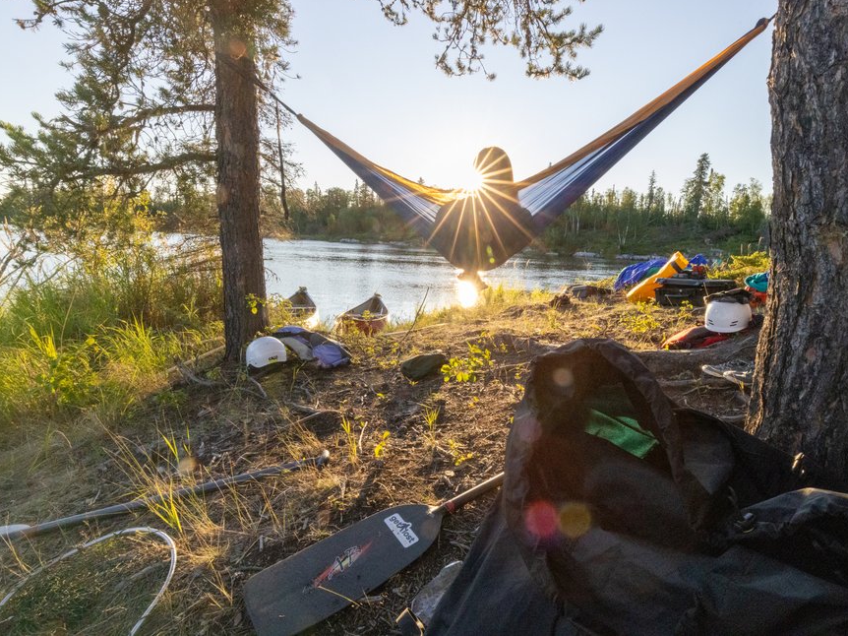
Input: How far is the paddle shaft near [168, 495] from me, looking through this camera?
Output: Looks like 177.1 centimeters.
